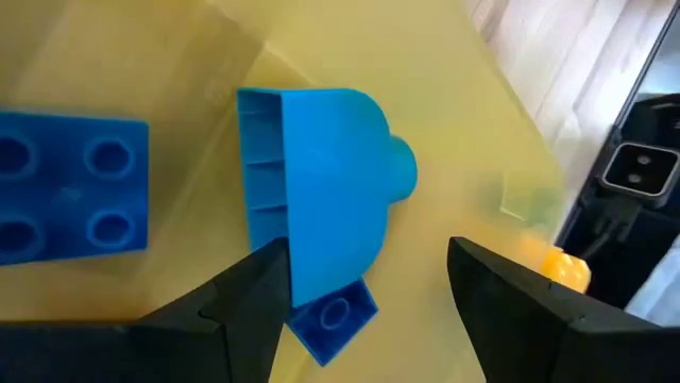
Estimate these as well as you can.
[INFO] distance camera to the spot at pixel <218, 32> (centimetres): 10.1
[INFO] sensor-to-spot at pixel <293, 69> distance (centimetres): 11.8
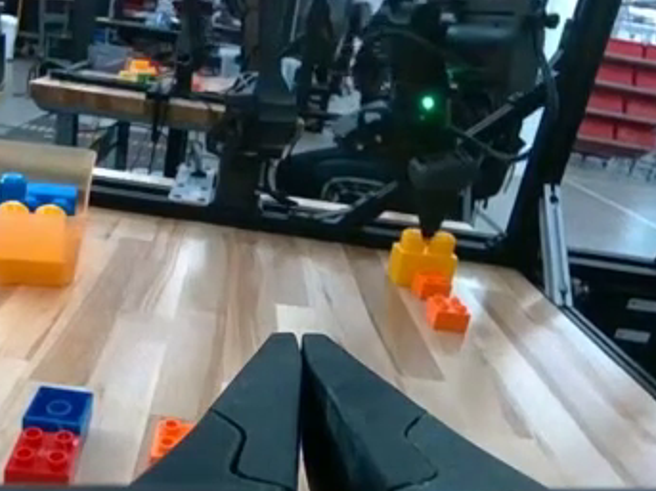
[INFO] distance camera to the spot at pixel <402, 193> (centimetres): 77.9
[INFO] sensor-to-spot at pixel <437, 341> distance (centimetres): 56.8
